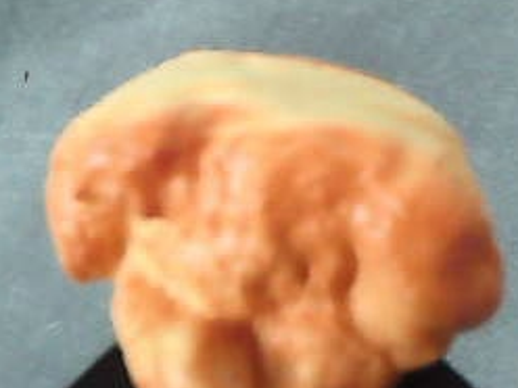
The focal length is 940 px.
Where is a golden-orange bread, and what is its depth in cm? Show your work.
Position in the image: (280, 209)
Edges: (131, 372), (478, 189)
Size in the image = sqrt((478 - 131)**2 + (372 - 189)**2) = 392 px
True size ~ 3.7 cm
Distance from the camera = focal length * true size / size in the image = 940 * 3.7 / 392 = 8.9 cm
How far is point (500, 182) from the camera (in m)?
0.355
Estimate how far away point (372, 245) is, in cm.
8.4
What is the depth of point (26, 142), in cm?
49.6
